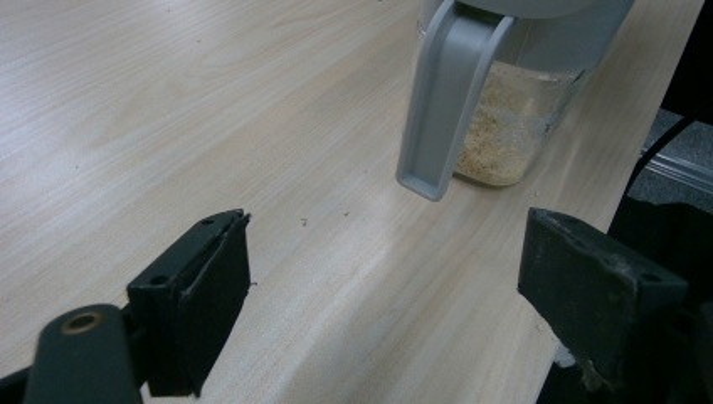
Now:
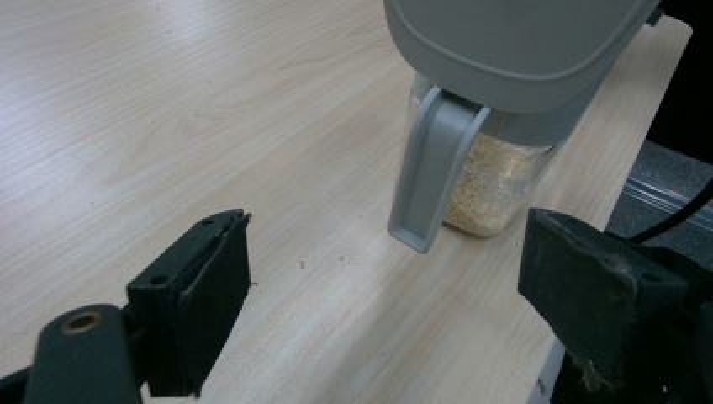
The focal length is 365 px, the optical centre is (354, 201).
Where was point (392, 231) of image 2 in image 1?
[401, 180]
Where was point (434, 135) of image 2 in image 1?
[446, 60]
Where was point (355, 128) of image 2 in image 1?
[356, 83]
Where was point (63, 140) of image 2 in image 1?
[44, 104]
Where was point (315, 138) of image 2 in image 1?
[314, 95]
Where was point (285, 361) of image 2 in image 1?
[288, 321]
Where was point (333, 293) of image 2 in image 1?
[339, 250]
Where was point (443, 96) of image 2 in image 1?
[456, 11]
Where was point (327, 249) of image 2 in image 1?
[330, 206]
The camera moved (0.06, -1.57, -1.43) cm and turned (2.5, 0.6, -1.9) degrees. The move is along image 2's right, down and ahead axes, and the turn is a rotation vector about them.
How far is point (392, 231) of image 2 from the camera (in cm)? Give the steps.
Same point in image 1: (401, 180)
Lens distortion: small
With the camera's turn undone = (401, 180) rotated by (-2.5, -0.6, 1.9) degrees = (397, 197)
Shift in y = 197 - 231 = -34 px
Pixels from centre = 197 - 201 = -4 px
Depth = (focal length * move down - pixels from centre * move ahead) / shift = (365 * (-1.57) - (-4) * (-1.43)) / (-34) = (-573.05 - 5.72) / (-34) = -578.77 / (-34) = 17.0 cm
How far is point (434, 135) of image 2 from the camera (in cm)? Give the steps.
Same point in image 1: (446, 60)
Lens distortion: small
With the camera's turn undone = (446, 60) rotated by (-2.5, -0.6, 1.9) degrees = (445, 81)
Shift in y = 81 - 135 = -54 px
Pixels from centre = 81 - 201 = -120 px
Depth = (focal length * move down - pixels from centre * move ahead) / shift = (365 * (-1.57) - (-120) * (-1.43)) / (-54) = (-573.05 - 171.6) / (-54) = -744.65 / (-54) = 13.8 cm
